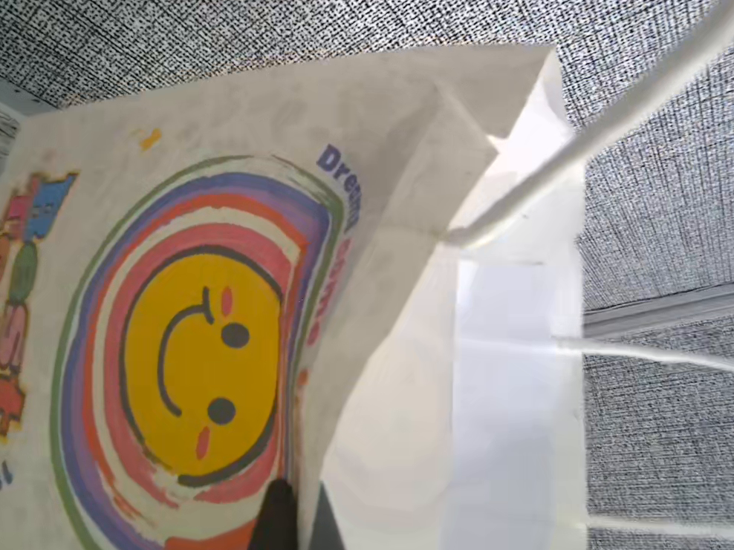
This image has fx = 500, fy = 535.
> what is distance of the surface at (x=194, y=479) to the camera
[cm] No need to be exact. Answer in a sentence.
The surface at (x=194, y=479) sits 12 cm from the camera.
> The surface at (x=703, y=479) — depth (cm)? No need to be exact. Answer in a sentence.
From where the picture was taken, the surface at (x=703, y=479) is about 86 cm away.
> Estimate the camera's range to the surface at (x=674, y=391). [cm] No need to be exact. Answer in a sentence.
In camera coordinates, the surface at (x=674, y=391) has a depth of 90 cm.
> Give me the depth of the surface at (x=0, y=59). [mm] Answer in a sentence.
The surface at (x=0, y=59) is at a depth of 313 mm.
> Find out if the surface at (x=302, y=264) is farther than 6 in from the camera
No
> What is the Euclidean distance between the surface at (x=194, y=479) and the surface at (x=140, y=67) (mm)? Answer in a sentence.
The surface at (x=194, y=479) and the surface at (x=140, y=67) sit about 330 mm from each other.
